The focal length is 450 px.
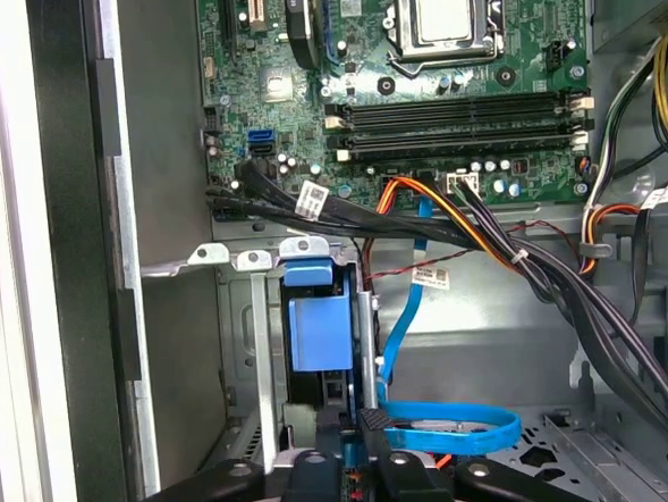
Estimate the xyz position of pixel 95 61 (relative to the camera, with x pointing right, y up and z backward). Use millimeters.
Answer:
(-78, 62, -145)

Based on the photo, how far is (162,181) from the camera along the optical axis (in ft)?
0.723

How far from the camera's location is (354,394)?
0.551 feet

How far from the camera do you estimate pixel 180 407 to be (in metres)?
0.226

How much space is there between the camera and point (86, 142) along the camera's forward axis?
14.2 centimetres

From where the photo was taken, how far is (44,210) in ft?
0.477

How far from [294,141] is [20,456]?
321mm

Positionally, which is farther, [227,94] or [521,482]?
[227,94]

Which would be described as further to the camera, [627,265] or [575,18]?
[575,18]

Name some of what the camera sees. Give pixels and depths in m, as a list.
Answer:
- disk [322, 331]: 0.159 m

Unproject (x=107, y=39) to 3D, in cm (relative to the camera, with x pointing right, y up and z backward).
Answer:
(-7.5, 7.0, -14.7)

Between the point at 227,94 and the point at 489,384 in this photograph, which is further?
the point at 489,384

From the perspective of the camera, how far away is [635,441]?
0.854 feet

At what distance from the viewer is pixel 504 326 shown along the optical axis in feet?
1.031

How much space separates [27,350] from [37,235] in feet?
0.794

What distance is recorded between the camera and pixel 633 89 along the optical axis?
0.902ft

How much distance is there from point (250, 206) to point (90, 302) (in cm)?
11.3

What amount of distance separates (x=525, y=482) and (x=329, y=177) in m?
0.220
